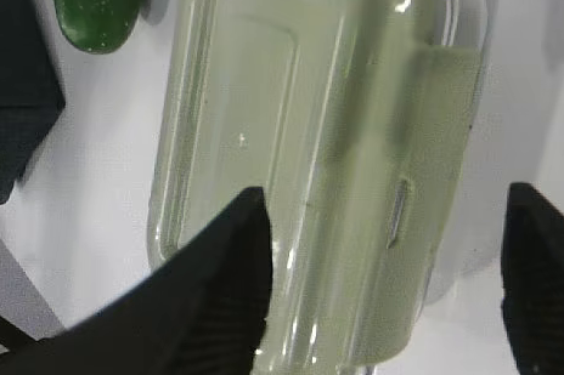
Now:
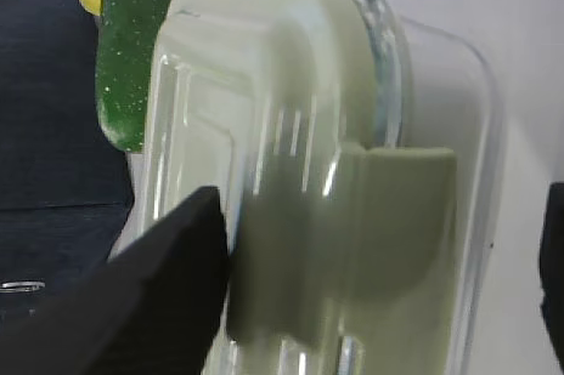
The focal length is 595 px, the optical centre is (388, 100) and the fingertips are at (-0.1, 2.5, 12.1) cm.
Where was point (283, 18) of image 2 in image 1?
out of view
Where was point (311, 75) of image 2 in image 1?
out of view
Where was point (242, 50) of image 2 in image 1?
out of view
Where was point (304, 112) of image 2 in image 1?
[379, 16]
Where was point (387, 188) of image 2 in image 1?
[439, 74]
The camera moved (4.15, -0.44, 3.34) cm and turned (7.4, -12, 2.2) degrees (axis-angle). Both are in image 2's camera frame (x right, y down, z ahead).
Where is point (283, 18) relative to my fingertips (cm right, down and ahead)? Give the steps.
In image 1: out of view, so can't triangulate
Depth ≈ 10.8 cm
Right of the camera = (x − centre x) × depth ÷ focal length = (283 − 388) × 10.8 ÷ 595 = -1.9 cm
Down from the camera = (y − centre y) × depth ÷ focal length = (18 − 100) × 10.8 ÷ 595 = -1.5 cm
Offset = (right, down, depth) − fingertips = (-1.9, -1.5, 10.8) − (-0.1, 2.5, 12.1) = (-1.8, -4.0, -1.3) cm
Between the fingers? no
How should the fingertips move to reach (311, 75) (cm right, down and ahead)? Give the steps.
In image 1: out of view, so can't triangulate
Depth ≈ 10.2 cm
Right of the camera = (x − centre x) × depth ÷ focal length = (311 − 388) × 10.2 ÷ 595 = -1.3 cm
Down from the camera = (y − centre y) × depth ÷ focal length = (75 − 100) × 10.2 ÷ 595 = -0.4 cm
Offset = (right, down, depth) − fingertips = (-1.3, -0.4, 10.2) − (-0.1, 2.5, 12.1) = (-1.2, -2.9, -1.9) cm
Between the fingers? no
